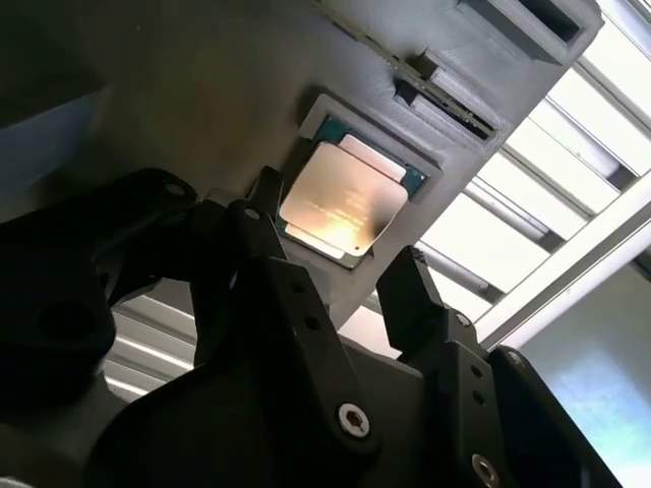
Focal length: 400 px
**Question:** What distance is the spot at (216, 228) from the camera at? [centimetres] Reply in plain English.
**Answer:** The camera sees the spot at (216, 228) at a depth of 10.8 centimetres.

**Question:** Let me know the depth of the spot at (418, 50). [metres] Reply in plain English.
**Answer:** The camera is separated from the spot at (418, 50) by 0.144 metres.

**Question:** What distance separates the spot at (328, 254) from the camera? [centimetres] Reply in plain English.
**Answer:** Seen from the camera, the spot at (328, 254) lies at a depth of 17.9 centimetres.

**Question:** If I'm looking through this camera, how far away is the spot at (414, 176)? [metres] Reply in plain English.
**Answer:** Measured from the camera, the spot at (414, 176) is 0.160 metres away.

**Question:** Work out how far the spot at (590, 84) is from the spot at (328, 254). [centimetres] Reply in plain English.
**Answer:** distance from the spot at (590, 84) to the spot at (328, 254) is roughly 12.7 centimetres

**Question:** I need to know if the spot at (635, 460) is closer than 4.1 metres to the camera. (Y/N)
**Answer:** Y

